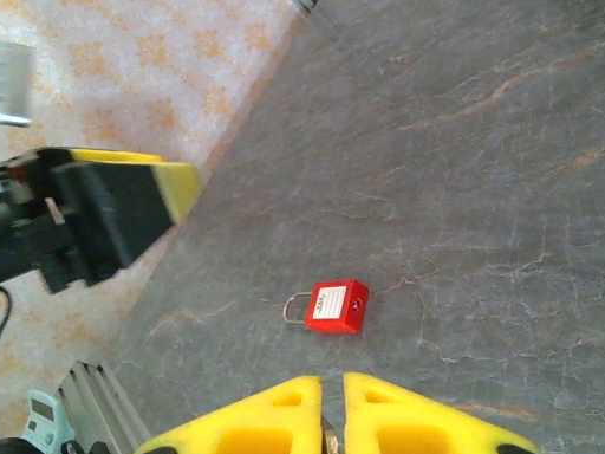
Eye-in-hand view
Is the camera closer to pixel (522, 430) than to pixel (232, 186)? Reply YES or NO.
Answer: YES
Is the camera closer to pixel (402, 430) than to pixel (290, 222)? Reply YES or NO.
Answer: YES
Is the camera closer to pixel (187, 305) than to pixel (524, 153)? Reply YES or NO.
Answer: NO
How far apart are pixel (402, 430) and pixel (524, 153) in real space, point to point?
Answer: 31.2 centimetres
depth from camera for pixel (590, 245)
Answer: 26.4 centimetres
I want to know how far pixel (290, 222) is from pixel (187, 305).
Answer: 17.5 centimetres
